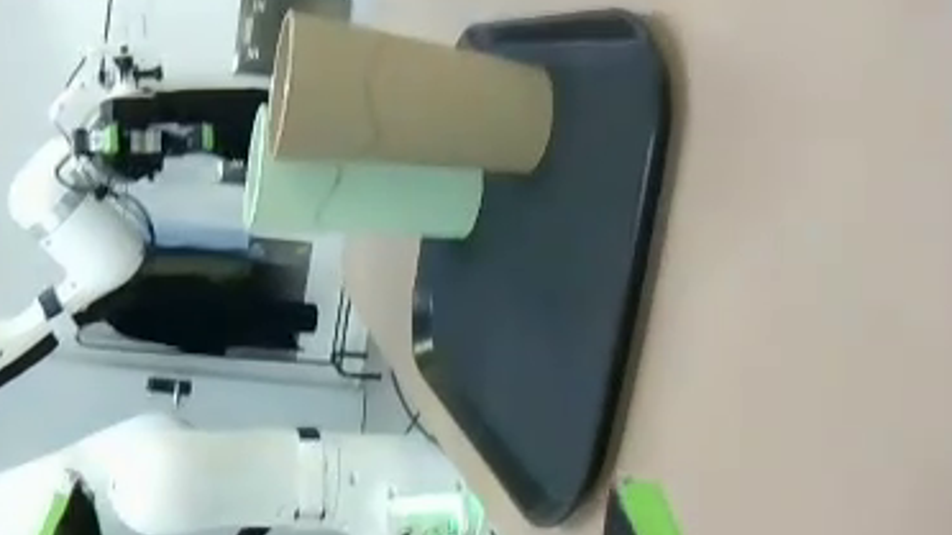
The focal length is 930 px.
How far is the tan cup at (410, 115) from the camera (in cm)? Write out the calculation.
True size ≈ 6.8 cm
Endpoints: (408, 163), (415, 43)
Apparent size = √((415 − 408)² + (163 − 43)²) = 120 px
Depth = focal length × true size / apparent size = 930 × 6.8 / 120 = 52.7 cm
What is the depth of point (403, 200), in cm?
62.7
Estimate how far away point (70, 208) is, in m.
1.01
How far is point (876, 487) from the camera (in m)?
0.24
